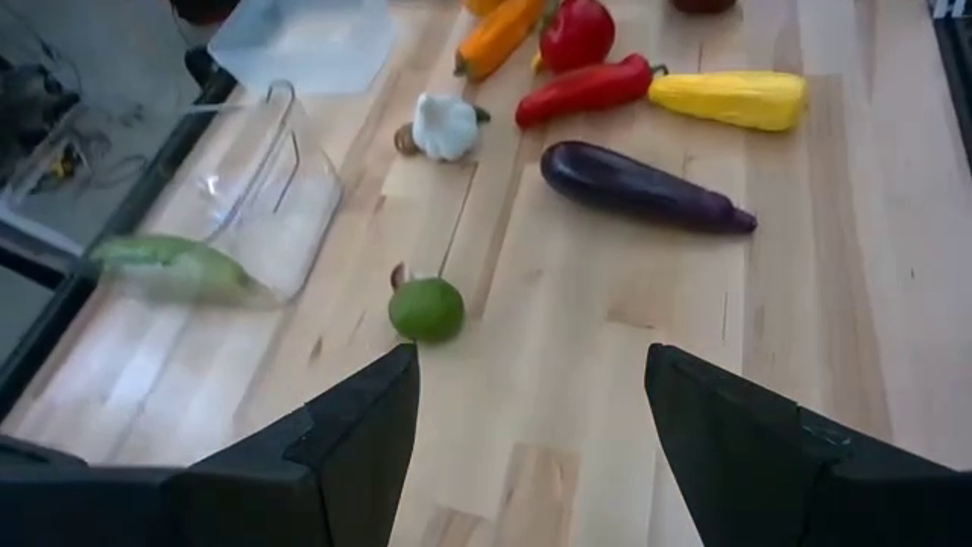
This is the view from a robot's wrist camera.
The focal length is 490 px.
Does moving the small red pepper at 602,85 a short way to the right in the image take it farther from the green round fruit at 427,309?
Options: no | yes
yes
Imagine a barrier running down the left edge of the frame. Which would be nearer to it sideways, the green round fruit at 427,309 or the small red pepper at 602,85?
Options: the green round fruit | the small red pepper
the green round fruit
Suppose the image is rotated 180 degrees. Which of the small red pepper at 602,85 or the green round fruit at 427,309 would end up nearer the bottom edge?
Options: the green round fruit | the small red pepper
the small red pepper
